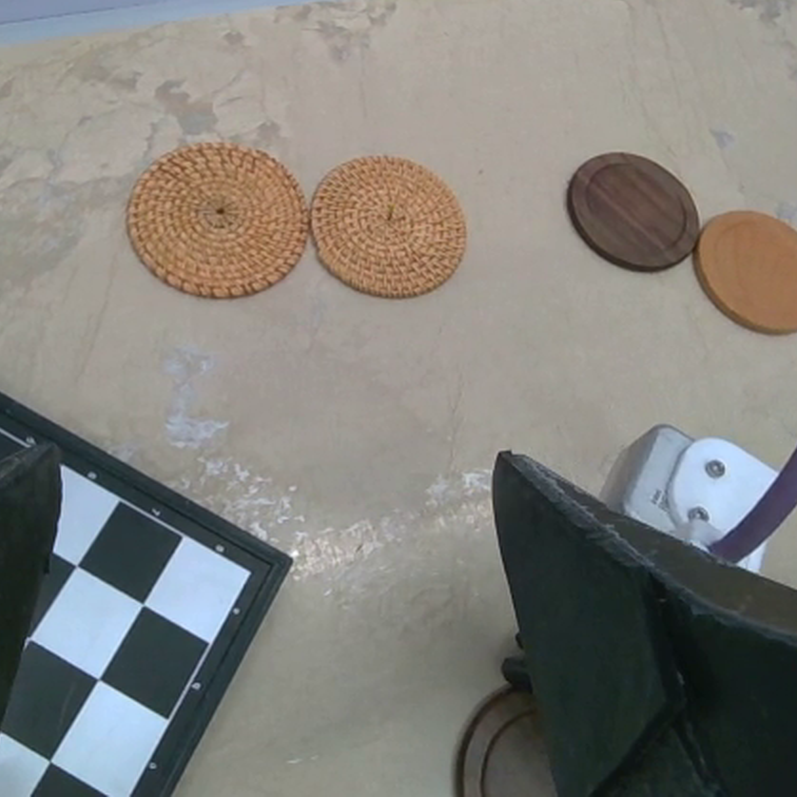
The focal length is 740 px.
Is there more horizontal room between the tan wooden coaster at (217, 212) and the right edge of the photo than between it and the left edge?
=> yes
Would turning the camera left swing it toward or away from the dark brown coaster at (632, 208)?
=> away from
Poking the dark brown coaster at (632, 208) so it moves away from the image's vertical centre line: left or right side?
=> left
